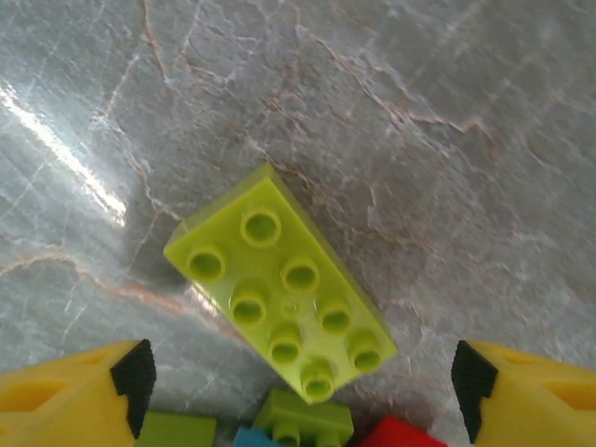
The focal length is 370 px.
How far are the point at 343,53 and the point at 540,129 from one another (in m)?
0.061

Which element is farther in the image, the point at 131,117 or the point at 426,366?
the point at 426,366

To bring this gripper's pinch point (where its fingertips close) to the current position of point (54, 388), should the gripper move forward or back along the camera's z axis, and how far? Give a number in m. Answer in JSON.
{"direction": "back", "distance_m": 0.024}

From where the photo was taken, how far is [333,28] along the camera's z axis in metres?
0.090

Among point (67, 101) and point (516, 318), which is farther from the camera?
point (516, 318)

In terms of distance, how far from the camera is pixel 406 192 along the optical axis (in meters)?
0.107

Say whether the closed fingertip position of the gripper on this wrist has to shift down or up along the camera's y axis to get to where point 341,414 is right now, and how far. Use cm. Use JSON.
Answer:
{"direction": "down", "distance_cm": 3.5}

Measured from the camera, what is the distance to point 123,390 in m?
0.079

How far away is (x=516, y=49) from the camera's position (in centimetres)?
9.5

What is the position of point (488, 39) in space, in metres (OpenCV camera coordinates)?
(0.048, -0.047, 0.094)

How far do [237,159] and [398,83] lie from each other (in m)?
0.047

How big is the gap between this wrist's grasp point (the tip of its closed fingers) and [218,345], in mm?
40

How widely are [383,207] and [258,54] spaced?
54 millimetres

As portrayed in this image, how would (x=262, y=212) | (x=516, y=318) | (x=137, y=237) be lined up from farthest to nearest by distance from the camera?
(x=516, y=318) > (x=137, y=237) > (x=262, y=212)

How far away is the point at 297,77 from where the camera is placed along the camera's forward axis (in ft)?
0.305

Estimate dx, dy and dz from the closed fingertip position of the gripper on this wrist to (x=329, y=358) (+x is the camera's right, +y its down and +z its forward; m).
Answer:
(0.007, 0.004, 0.009)

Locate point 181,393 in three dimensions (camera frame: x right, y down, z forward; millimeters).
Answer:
(-42, 61, 127)

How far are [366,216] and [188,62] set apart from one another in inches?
2.50

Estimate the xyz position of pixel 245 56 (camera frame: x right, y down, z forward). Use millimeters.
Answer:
(-14, -41, 90)

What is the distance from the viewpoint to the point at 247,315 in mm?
94

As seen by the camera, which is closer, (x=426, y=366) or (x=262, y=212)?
(x=262, y=212)

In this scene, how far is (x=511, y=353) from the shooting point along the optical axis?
0.267 ft

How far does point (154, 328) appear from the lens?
116 mm

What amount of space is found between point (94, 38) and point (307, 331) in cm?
9.0

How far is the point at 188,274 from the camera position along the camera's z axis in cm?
8.6

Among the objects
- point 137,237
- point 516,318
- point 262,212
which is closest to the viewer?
point 262,212

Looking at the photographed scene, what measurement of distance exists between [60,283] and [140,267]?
2.4cm
